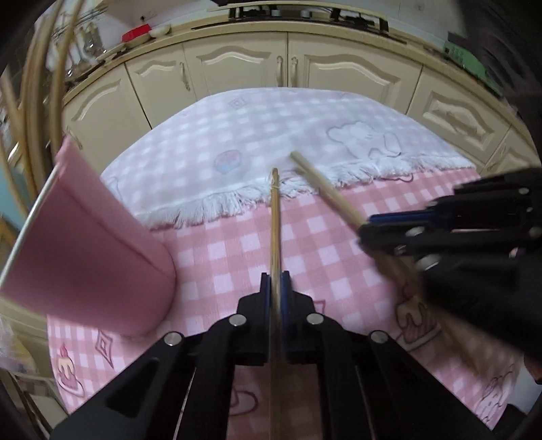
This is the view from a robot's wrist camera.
**Question:** From this vantage point, how far off is the spot at [449, 188]? [millimetres] Format: JSON
**Answer:** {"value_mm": 164}

**Question:** Looking at this photo, what's the depth of the spot at [166, 250]? [millimetres] Format: JSON
**Answer:** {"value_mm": 137}

**Question:** I need to know if the spot at [242, 385] is closer than 210 mm to the camera. Format: JSON
**Answer:** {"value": true}

**Question:** Estimate the camera's range to the spot at [232, 67]. [millimetres] Format: JSON
**Answer:** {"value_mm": 571}

**Question:** is the spot at [207, 178] closer than 400 mm to the camera
Format: JSON
**Answer:** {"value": true}

**Question:** For this image, determine the depth of the spot at [229, 188]. [millimetres] Format: JSON
**Answer:** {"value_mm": 162}

**Question:** How far does the camera sit from the spot at [169, 308]? [millimetres] Format: JSON
**Answer:** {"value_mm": 120}

